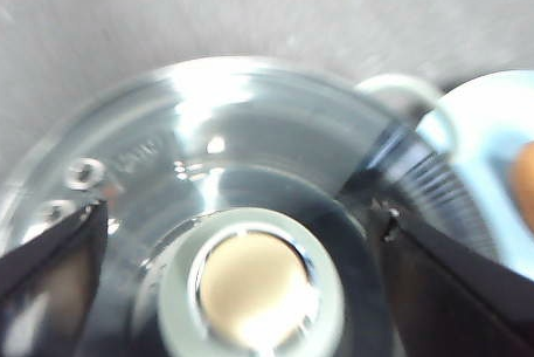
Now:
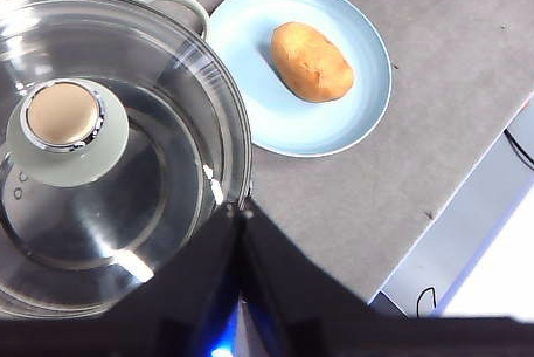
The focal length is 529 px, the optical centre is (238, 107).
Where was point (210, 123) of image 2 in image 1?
hidden
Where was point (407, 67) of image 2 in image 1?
out of view
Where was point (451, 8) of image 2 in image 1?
out of view
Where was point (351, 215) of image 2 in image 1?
out of view
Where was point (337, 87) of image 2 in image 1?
out of view
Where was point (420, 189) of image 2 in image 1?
out of view
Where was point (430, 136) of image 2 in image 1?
out of view
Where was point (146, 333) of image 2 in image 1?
on the gripper
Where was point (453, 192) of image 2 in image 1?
out of view
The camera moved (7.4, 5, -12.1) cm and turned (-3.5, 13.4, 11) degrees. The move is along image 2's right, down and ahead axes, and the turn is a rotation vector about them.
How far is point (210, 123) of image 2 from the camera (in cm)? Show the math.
Match in image 1: hidden, so can't triangulate
Estimated depth ~ 39.9 cm
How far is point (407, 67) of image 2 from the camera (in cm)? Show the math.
Match in image 1: out of view, so can't triangulate
Estimated depth ~ 58.8 cm
